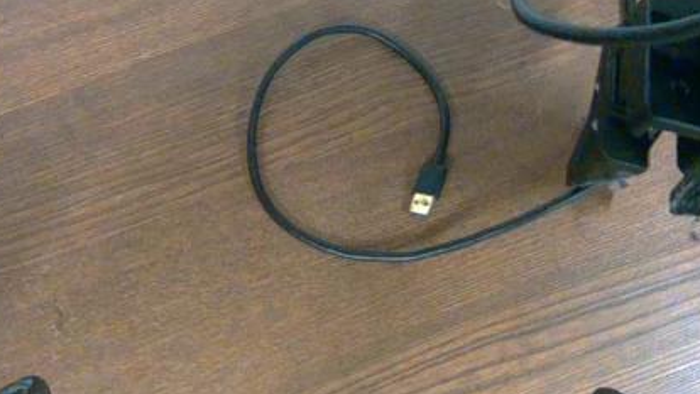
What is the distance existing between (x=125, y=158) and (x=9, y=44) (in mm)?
121

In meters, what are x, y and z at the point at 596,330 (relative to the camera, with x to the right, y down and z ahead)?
(0.140, 0.076, 0.314)

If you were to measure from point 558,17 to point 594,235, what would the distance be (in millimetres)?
146

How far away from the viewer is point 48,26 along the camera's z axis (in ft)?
1.21

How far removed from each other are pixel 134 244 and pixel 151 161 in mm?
53

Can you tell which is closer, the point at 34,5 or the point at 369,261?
the point at 369,261

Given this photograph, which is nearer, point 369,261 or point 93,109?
point 369,261

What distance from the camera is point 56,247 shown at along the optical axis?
329 millimetres

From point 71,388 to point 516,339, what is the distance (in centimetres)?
25.8

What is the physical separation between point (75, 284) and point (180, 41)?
171 mm

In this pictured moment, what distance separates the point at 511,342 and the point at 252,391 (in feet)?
0.49

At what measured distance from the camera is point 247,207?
0.34 metres

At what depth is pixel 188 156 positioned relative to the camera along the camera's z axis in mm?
344

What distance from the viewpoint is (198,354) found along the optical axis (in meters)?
0.31

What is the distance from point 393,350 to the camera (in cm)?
31.2

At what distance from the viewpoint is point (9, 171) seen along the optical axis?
34.2cm

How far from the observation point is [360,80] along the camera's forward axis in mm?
357

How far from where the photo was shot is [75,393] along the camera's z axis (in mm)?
306

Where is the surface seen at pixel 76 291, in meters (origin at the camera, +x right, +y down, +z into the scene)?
(-0.165, 0.057, 0.321)

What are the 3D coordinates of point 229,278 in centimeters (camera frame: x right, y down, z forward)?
(-7.2, 4.9, 32.4)

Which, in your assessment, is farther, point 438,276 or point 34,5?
point 34,5
